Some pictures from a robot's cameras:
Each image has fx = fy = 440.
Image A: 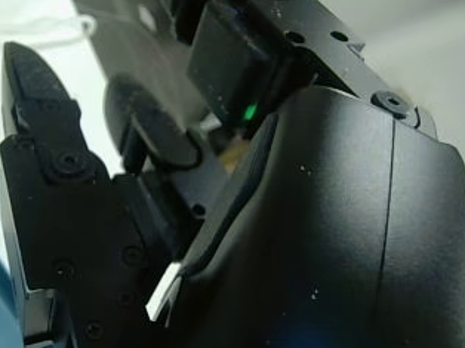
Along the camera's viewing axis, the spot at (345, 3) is 313.9 centimeters out.
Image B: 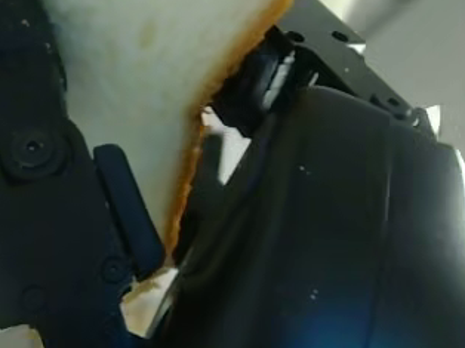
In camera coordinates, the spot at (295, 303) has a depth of 5.8 centimeters.
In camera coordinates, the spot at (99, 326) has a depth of 6.8 centimeters.
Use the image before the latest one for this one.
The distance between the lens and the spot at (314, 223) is 6.4 centimeters.
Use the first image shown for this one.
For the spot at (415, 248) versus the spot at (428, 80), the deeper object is the spot at (428, 80).
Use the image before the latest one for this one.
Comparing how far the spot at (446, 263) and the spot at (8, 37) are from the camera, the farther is the spot at (8, 37).
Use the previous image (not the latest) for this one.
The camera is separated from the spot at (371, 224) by 6.7 centimeters.
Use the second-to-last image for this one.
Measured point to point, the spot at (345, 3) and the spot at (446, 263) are 334.8 centimeters apart.
